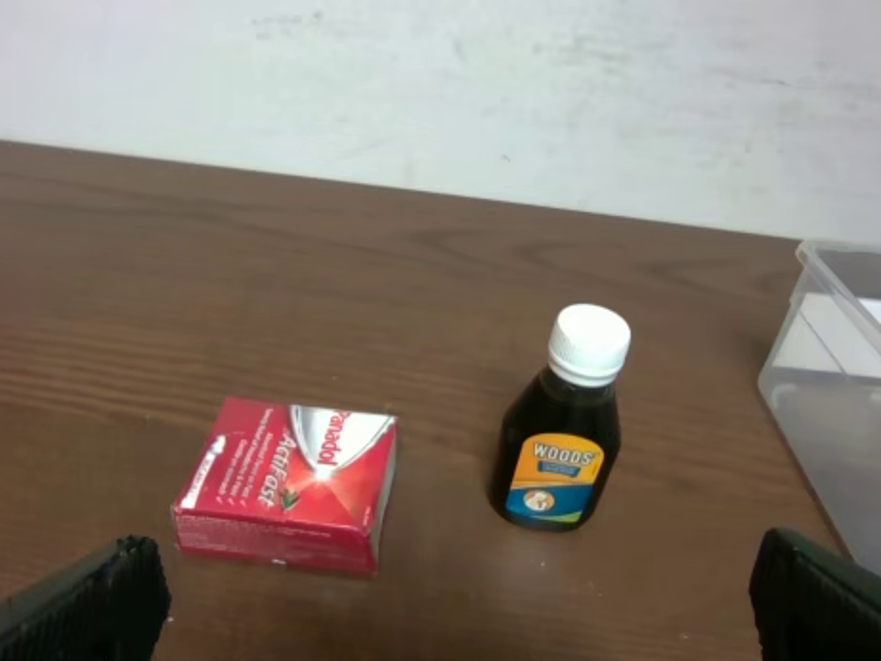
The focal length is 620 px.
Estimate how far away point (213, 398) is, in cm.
35.1
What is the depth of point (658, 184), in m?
0.59
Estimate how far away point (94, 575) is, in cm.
7.9
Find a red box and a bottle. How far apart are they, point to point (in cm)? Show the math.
Red box: at (283, 497), depth ≈ 26.1 cm
Bottle: at (560, 440), depth ≈ 26.2 cm
Offset across the image ≈ 11.9 cm
Depth offset = 26.2 − 26.1 = 0.1 cm
Distance = √(offset across the image² + depth offset²) = √(11.9² + 0.1²) = 11.9 cm
